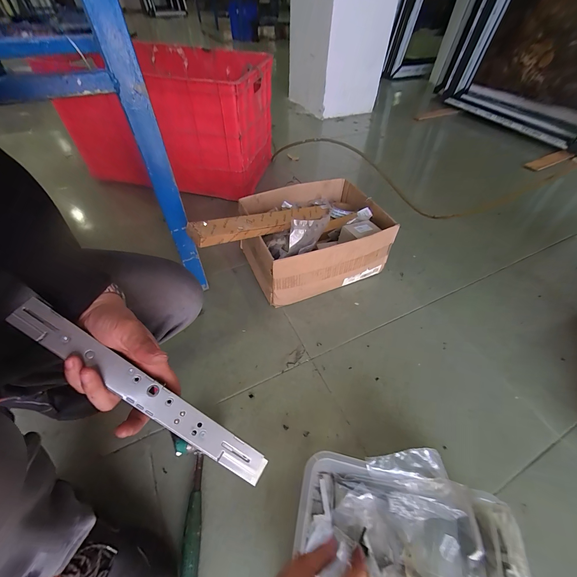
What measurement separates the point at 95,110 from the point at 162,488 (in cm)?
128.8

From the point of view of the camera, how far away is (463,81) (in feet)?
6.557

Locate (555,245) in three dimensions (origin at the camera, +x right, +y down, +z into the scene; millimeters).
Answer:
(1022, -164, 1009)

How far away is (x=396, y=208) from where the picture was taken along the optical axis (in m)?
1.461

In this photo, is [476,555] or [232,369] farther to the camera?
[232,369]

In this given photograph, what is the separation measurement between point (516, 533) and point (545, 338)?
596 millimetres

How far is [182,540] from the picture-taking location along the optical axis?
0.457 metres

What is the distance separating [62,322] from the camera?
10.85 inches

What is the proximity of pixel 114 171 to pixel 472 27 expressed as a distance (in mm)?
2326

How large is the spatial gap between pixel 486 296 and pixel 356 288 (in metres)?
0.415

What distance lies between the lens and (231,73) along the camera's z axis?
49.48 inches

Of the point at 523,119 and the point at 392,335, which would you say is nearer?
the point at 392,335

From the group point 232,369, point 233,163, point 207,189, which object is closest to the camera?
point 232,369

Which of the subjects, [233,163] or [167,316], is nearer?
[167,316]

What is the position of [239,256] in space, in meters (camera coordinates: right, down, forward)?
(-0.177, -0.115, 0.952)

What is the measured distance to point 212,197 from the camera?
1.190 m

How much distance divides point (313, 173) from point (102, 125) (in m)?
1.022

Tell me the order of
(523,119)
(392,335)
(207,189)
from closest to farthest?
1. (392,335)
2. (207,189)
3. (523,119)

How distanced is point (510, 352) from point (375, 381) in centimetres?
41.0

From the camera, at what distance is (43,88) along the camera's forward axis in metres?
0.428

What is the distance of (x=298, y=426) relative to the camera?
585 mm

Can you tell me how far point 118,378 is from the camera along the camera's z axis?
11.11 inches

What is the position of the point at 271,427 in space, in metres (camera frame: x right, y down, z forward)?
(-0.037, 0.310, 0.585)
